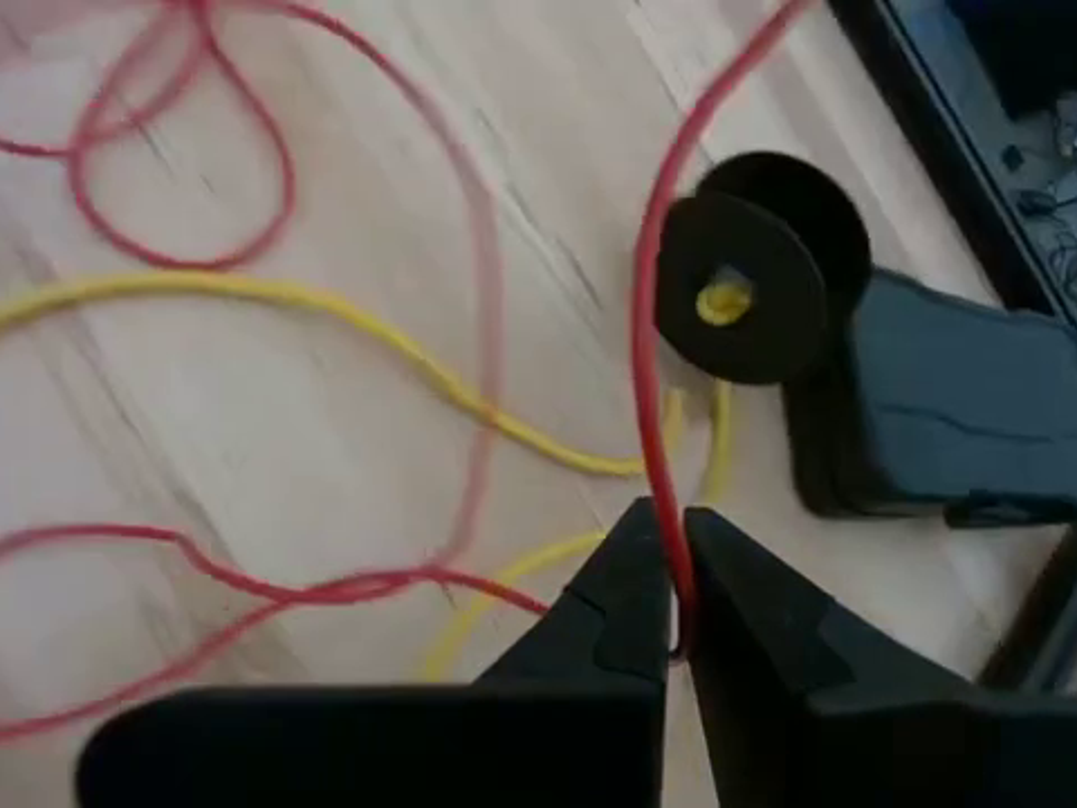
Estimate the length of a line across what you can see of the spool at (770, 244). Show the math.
Real size ≈ 7.4 cm
Opposite edges: (709, 373), (808, 164)
Apparent size = √((808 − 709)² + (373 − 164)²) = 231 px
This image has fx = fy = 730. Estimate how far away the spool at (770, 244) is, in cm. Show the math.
Distance from the camera = focal length × real size ÷ apparent size = 730 × 7.4 ÷ 231 = 23.4 cm
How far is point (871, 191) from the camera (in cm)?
34.2
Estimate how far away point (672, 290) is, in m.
0.238
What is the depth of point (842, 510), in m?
0.258
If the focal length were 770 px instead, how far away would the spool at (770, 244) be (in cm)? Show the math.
Distance from the camera = focal length × real size ÷ apparent size = 770 × 7.4 ÷ 231 = 24.7 cm
